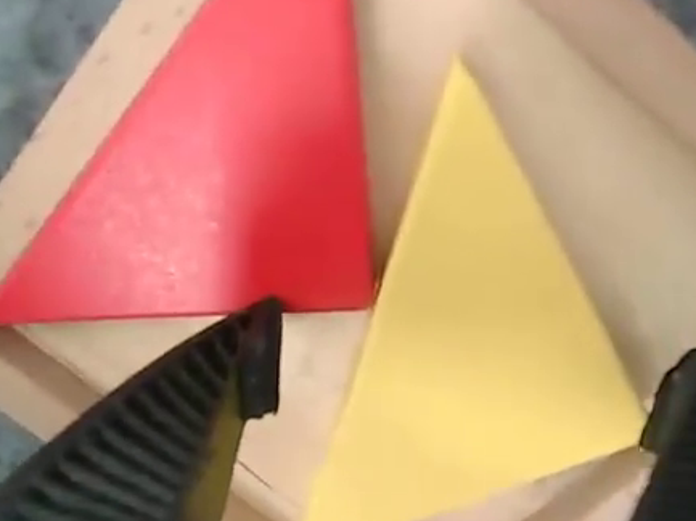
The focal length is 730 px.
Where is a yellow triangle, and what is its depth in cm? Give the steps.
Pixel: (489, 388)
Endpoints: (375, 310), (636, 396)
Size in pixels = √((636 - 375)² + (396 - 310)²) = 275 px
Actual size ≈ 4.7 cm
Distance from the camera = focal length · actual size / size in pixels = 730 · 4.7 / 275 = 12.5 cm
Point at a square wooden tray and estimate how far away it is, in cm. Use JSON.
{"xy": [682, 201], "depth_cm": 11.7}
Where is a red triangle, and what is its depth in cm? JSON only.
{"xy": [221, 198], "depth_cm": 12.2}
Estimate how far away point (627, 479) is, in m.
0.13
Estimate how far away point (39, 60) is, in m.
0.12
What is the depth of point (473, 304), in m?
0.12
